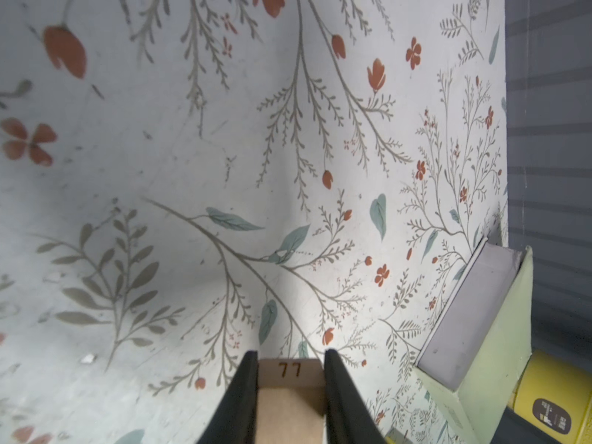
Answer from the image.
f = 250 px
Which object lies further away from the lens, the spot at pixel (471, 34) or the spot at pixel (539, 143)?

spot at pixel (539, 143)

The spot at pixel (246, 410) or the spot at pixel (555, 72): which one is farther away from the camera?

spot at pixel (555, 72)

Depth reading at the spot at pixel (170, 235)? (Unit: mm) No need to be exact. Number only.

94

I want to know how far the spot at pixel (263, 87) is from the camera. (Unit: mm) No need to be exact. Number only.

105

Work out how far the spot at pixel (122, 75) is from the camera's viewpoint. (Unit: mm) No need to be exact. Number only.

77

